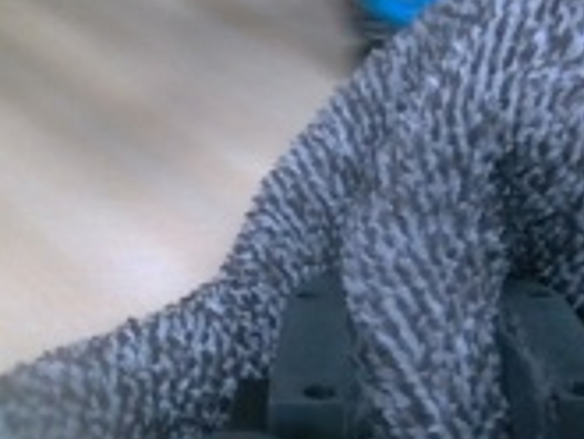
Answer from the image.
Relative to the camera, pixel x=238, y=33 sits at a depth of 16 cm.
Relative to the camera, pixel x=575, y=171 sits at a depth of 9 cm.
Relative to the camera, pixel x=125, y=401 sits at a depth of 10 cm.
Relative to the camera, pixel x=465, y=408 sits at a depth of 8 cm.
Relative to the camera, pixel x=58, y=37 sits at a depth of 16 cm.
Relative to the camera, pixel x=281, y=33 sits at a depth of 16 cm.
